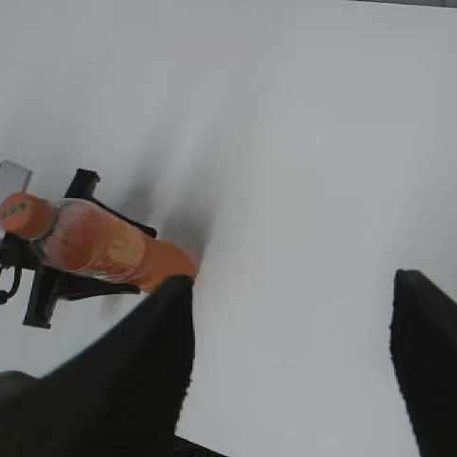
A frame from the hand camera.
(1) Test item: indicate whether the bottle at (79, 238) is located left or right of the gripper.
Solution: Left.
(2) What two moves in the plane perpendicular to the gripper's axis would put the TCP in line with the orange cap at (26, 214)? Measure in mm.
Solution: 185 millimeters left, then 67 millimeters down.
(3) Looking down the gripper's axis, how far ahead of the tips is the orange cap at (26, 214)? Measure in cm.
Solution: 20.7 centimeters.
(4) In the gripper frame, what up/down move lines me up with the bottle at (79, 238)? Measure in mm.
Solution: 100 millimeters down.
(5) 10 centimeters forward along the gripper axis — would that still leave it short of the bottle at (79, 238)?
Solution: Yes.
